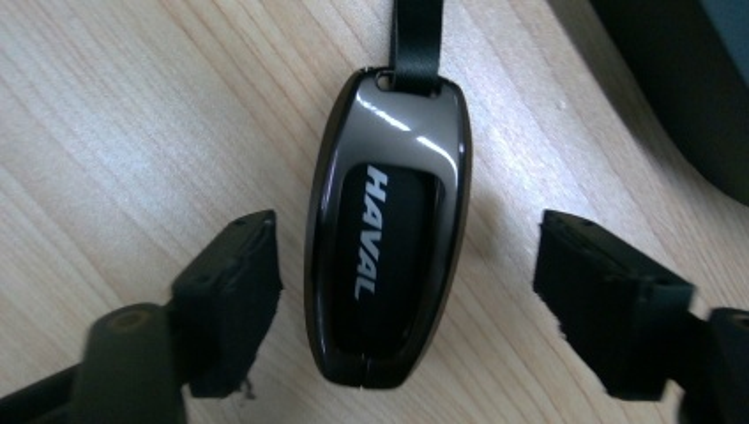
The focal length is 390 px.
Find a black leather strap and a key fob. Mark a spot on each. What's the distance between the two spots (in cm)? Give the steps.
Black leather strap: pixel (408, 59), depth ≈ 9.8 cm
Key fob: pixel (389, 202), depth ≈ 9.9 cm
Difference in the image plane ≈ 3.7 cm
Depth difference = 9.9 - 9.8 = 0.1 cm
Distance = √(difference in the image plane² + depth difference²) = √(3.7² + 0.1²) = 3.7 cm
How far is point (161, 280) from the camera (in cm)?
12.2
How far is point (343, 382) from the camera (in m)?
0.107
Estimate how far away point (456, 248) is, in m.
0.102
